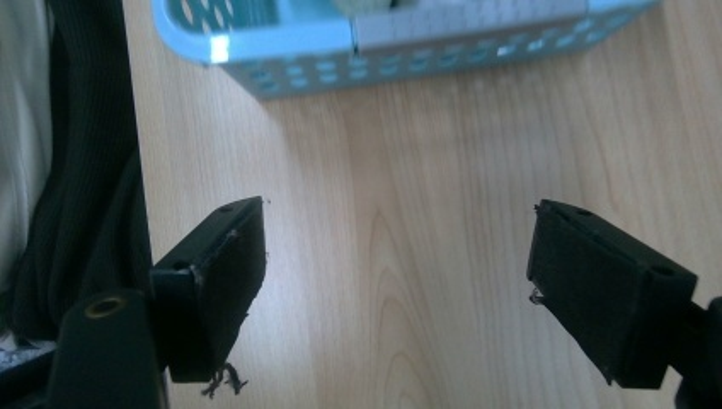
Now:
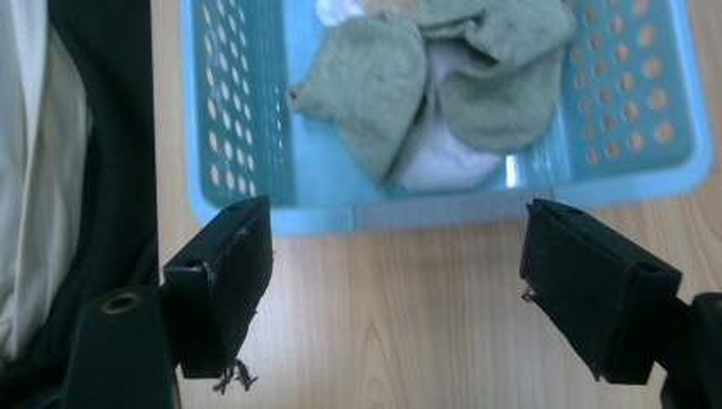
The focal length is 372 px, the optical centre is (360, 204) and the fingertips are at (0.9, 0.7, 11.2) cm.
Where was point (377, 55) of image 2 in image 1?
out of view
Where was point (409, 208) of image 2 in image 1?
[415, 16]
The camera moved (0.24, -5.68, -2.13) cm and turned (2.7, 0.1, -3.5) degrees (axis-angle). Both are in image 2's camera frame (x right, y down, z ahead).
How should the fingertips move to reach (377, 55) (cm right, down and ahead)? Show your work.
Same point in image 1: out of view, so can't triangulate
Depth ≈ 18.1 cm
Right of the camera = (x - centre x) × depth / focal length = (377 - 360) × 18.1 / 372 = 0.8 cm
Down from the camera = (y - centre y) × depth / focal length = (55 - 204) × 18.1 / 372 = -7.2 cm
From the fingertips = (right, down, depth) - fingertips = (0.8, -7.2, 18.1) - (0.9, 0.7, 11.2) = (-0.1, -7.9, 6.9) cm
Would the fingertips close on that exact spot? no
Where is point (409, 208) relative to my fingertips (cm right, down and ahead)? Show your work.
Same point in image 1: (415, 16)
Lens distortion: small
Corrected for the turn = (415, 16) rotated by (-2.7, -0.1, 3.5) degrees = (424, 41)
Disparity in y = 41 - 208 = -167 px
Pixels from centre = 41 - 204 = -163 px
Depth = (focal length × move down - pixels from centre × move ahead) / disparity = (372 × (-5.68) - (-163) × (-2.13)) / (-167) = (-2112.96 - 347.19) / (-167) = -2460.15 / (-167) = 14.7 cm
Right of the camera = (x - centre x) × depth / focal length = (409 - 360) × 14.7 / 372 = 1.9 cm
Down from the camera = (y - centre y) × depth / focal length = (208 - 204) × 14.7 / 372 = 0.2 cm
From the fingertips = (right, down, depth) - fingertips = (1.9, 0.2, 14.7) - (0.9, 0.7, 11.2) = (1.0, -0.5, 3.5) cm
Would the fingertips close on that exact spot? no
